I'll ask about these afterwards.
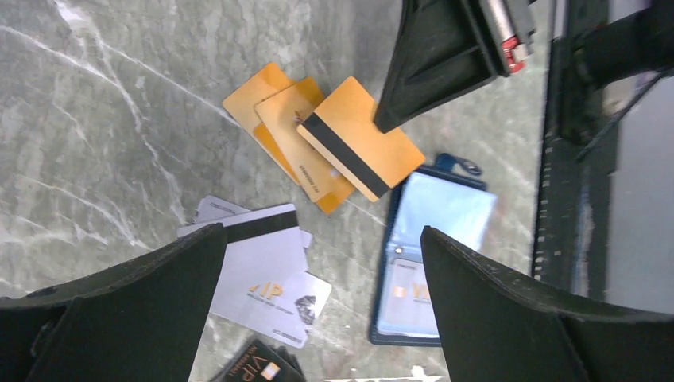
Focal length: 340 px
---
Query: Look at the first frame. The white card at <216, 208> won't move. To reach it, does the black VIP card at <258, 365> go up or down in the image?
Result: Up
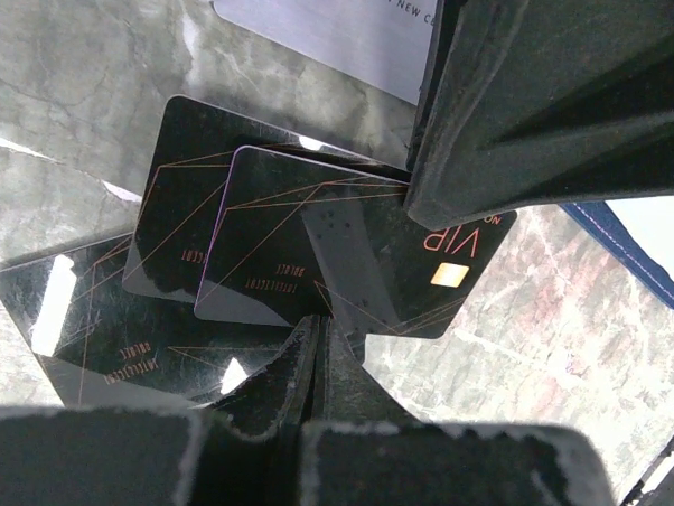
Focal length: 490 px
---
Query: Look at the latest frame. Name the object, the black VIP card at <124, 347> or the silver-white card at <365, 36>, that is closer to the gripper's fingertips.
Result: The black VIP card
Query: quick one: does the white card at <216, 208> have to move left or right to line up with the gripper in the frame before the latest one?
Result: Right
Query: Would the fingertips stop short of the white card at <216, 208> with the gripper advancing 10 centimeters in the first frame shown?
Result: No
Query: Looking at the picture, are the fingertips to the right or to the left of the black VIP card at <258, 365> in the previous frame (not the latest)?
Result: Right
